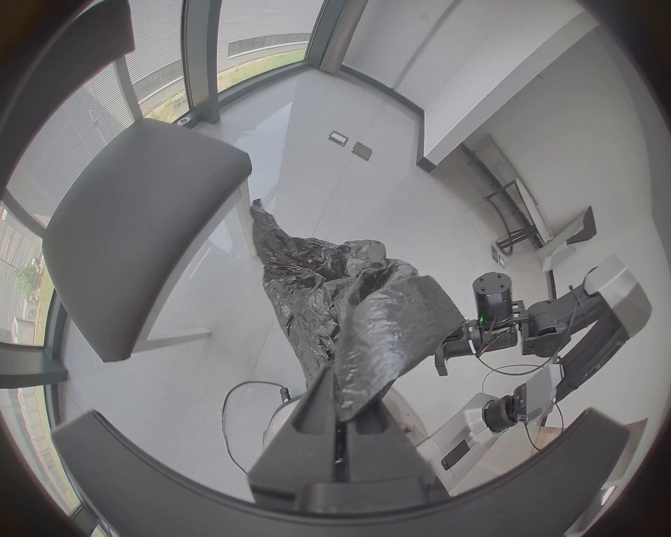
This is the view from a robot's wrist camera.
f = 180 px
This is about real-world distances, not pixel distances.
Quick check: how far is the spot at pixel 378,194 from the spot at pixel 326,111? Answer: 0.787 m
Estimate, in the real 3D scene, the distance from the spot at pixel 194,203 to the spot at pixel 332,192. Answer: 0.723 m
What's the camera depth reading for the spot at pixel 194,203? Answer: 0.200 m
